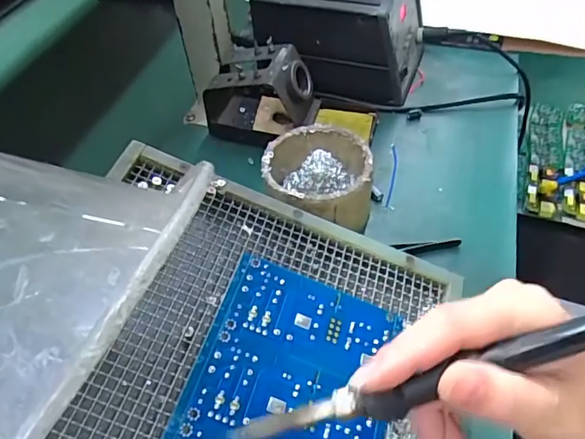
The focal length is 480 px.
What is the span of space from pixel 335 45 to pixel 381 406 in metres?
0.378

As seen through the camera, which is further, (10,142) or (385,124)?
(10,142)

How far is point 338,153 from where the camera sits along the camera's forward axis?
424 mm

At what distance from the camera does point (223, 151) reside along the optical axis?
1.594 ft

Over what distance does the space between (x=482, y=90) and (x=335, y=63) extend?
0.171 metres

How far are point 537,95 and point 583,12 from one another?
0.684 metres

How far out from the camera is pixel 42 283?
4.05 inches

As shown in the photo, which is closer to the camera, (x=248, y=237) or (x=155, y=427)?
(x=155, y=427)

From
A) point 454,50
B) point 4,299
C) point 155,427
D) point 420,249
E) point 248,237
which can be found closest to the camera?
point 4,299

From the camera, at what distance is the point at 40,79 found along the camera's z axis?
83.3cm

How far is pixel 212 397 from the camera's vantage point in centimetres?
23.9

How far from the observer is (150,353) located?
264 millimetres

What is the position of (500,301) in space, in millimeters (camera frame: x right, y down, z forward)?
(94, 37, 220)

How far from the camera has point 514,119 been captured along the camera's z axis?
0.503 meters

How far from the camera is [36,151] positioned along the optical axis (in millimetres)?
915

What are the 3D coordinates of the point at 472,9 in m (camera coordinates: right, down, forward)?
(0.430, -0.502, 1.156)

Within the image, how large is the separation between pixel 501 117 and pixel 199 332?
0.392 m

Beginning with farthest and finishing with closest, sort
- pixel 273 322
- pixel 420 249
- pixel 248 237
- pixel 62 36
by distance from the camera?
pixel 62 36, pixel 420 249, pixel 248 237, pixel 273 322

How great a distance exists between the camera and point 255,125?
1.621 feet

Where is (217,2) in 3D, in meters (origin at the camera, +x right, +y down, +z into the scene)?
(-0.070, -0.203, 0.451)

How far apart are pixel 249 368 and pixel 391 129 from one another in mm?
321

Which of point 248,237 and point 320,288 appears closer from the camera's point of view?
point 320,288

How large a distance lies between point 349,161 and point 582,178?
2.782 feet
